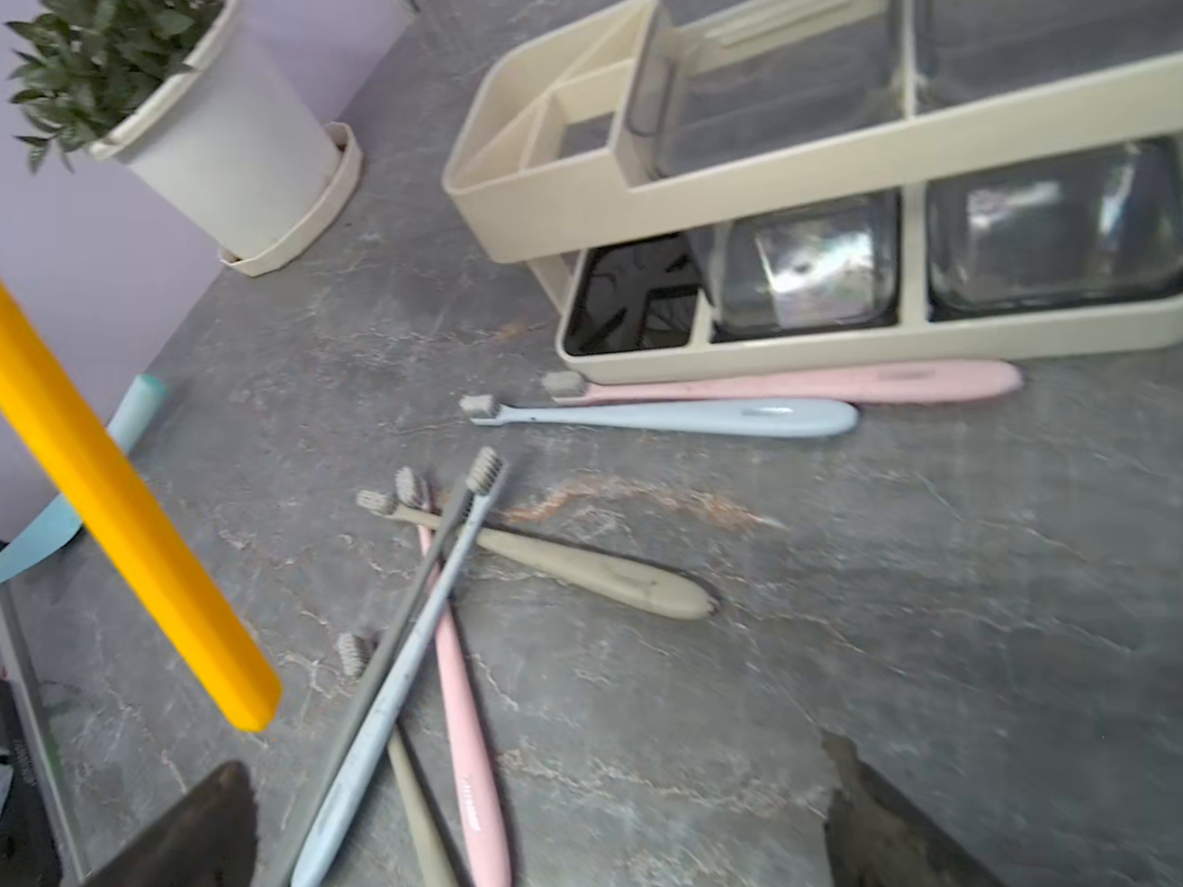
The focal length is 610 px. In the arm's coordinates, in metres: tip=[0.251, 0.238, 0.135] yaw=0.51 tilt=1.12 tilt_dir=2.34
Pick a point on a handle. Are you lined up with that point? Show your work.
Handle: pixel (769, 417)
Spot straight below the gripper: (732, 849)
Offset right in the image ≈ 0.041 m
Offset up in the image ≈ 0.134 m
Image right, in the arm's axes = (cos(yaw), sin(yaw)) = (cos(0.51), sin(0.51)) = (0.873, 0.488)
Image up, in the arm's axes = (-sin(yaw), cos(yaw)) = (-0.488, 0.873)
Move = offset right × image right + offset up × image up = 0.041 × (0.873, 0.488) + 0.134 × (-0.488, 0.873) = (-0.030, 0.137) m
Target = tip + move = (0.251, 0.238) + (-0.030, 0.137) = (0.221, 0.375) m
Length of the move = √((-0.030)² + 0.137²) = 0.140 m
Lined up (within 0.02 m)? 0.140 ≥ 0.02, so no
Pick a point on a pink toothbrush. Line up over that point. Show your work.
Pink toothbrush: pixel (931, 379)
Spot straight below the gripper: (732, 849)
Offset right in the image ≈ 0.095 m
Offset up in the image ≈ 0.130 m
Image right, in the arm's axes = (cos(yaw), sin(yaw)) = (cos(0.51), sin(0.51)) = (0.873, 0.488)
Image up, in the arm's axes = (-sin(yaw), cos(yaw)) = (-0.488, 0.873)
Move = offset right × image right + offset up × image up = 0.095 × (0.873, 0.488) + 0.130 × (-0.488, 0.873) = (0.019, 0.160) m
Target = tip + move = (0.251, 0.238) + (0.019, 0.160) = (0.270, 0.398) m
Length of the move = √(0.019² + 0.160²) = 0.161 m
Lined up to begin with (within 0.02 m)? 0.161 ≥ 0.02, so no
